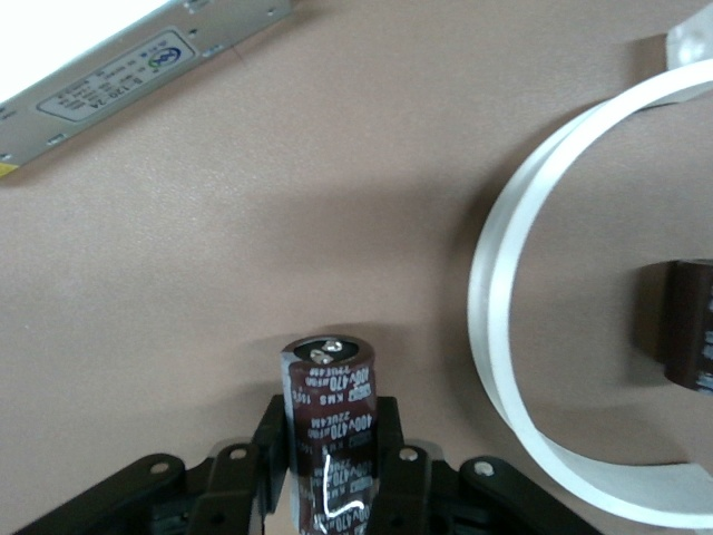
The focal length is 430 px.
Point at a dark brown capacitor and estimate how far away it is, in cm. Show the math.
Location: (330, 390)
Edges: (288, 438), (374, 433)
Apparent size = sqrt((374 - 288)^2 + (438 - 433)^2) = 86 px
Actual size ≈ 2.7 cm
Depth = focal length * actual size / apparent size = 430 * 2.7 / 86 = 13.5 cm
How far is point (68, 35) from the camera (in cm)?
11.6
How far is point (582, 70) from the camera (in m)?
0.158
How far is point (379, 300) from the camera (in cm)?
16.7
